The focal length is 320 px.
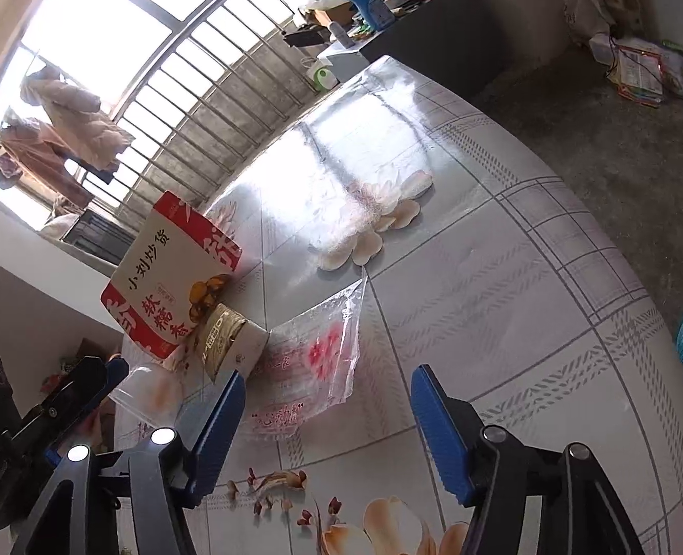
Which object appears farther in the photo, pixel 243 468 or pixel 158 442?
pixel 243 468

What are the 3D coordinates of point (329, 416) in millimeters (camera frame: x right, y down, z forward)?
(-7, 83, 176)

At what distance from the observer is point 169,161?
2.021 m

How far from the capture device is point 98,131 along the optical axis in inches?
47.74

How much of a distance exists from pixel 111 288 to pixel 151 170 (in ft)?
7.308

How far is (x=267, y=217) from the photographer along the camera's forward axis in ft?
1.141

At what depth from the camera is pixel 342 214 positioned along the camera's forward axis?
0.859ft

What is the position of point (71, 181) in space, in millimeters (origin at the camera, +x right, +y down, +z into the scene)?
(-1600, -615, 1305)

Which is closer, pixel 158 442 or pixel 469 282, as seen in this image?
pixel 158 442

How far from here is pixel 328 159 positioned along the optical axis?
1.078ft

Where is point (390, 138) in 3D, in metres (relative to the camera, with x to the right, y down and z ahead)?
(0.047, -0.133, 0.278)

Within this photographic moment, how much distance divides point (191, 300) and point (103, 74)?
2.476 metres

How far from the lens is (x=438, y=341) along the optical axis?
158mm

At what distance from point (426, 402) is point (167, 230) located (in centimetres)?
33.1

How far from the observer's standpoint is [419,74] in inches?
12.36

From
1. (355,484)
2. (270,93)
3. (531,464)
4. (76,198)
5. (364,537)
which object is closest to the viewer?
(531,464)

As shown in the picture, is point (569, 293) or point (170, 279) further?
point (170, 279)

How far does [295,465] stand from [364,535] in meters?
0.065

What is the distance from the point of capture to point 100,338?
110.4 cm

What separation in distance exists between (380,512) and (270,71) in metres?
2.396

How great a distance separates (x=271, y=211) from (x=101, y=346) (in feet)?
4.400

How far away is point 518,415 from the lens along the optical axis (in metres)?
0.115

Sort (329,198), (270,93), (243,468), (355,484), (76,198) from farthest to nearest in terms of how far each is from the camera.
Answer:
1. (270,93)
2. (76,198)
3. (329,198)
4. (243,468)
5. (355,484)
